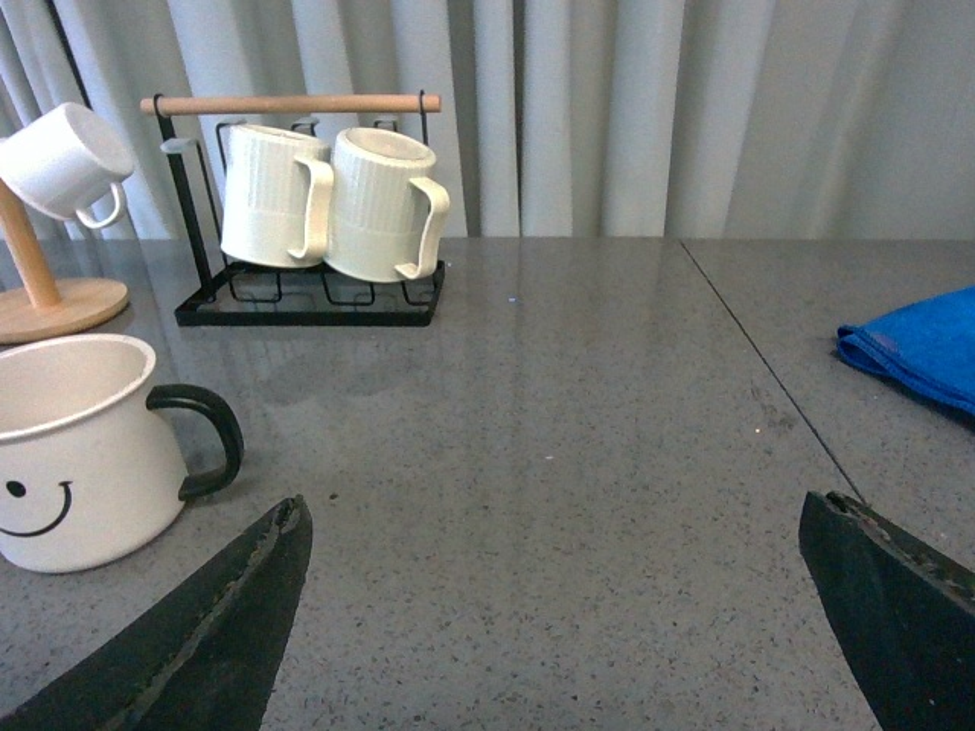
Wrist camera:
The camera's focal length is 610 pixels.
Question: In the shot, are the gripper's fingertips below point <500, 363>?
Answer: Yes.

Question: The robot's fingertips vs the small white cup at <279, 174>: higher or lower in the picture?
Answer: Lower.

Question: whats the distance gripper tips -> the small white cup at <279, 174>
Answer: 42.6 centimeters.

